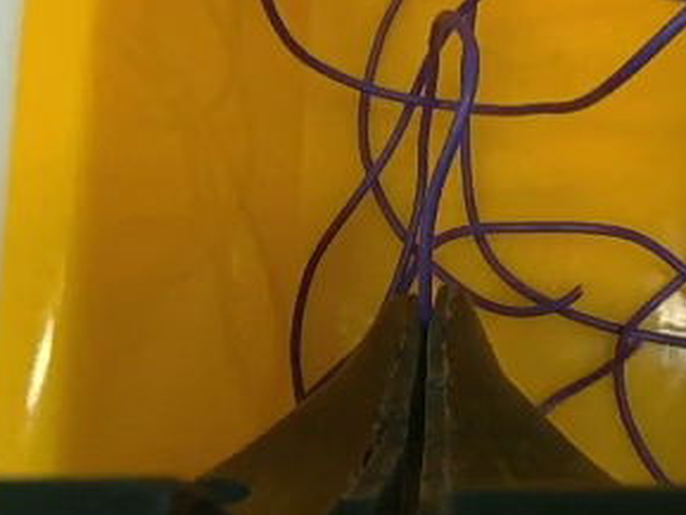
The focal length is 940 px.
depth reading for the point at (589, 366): 0.167 m
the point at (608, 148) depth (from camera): 0.167 m
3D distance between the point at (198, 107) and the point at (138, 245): 0.024 m
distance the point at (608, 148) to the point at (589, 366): 0.040 m
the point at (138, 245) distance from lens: 0.121 m
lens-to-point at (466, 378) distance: 0.105 m
